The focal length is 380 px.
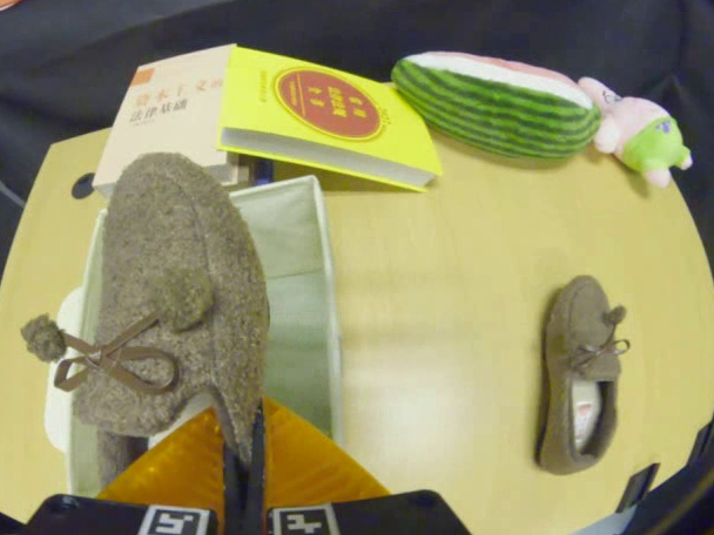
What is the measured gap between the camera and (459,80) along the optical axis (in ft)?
1.280

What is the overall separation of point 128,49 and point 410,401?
2.348ft

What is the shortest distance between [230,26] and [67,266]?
1.656ft

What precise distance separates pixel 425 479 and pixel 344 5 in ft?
2.364

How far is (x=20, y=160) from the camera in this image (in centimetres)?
58.5

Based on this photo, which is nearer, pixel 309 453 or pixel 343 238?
pixel 309 453

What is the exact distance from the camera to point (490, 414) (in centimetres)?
34.6

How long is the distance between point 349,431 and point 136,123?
1.529ft

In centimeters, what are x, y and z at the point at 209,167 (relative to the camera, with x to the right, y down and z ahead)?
(-14.0, -11.4, 33.8)

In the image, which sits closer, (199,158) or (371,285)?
(199,158)

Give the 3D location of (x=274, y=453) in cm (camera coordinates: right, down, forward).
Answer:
(-2.1, 6.6, 10.2)

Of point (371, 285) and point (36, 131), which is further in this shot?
point (36, 131)

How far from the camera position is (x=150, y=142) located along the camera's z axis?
0.354 m

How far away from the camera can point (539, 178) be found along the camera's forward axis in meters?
0.496

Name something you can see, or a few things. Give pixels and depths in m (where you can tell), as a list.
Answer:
- shoe (180,293)
- counter (452,293): 0.411 m
- open storage box (305,293): 0.397 m

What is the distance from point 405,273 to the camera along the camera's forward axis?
42.2cm

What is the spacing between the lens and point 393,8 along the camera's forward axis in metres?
0.477

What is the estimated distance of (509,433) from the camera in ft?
1.099
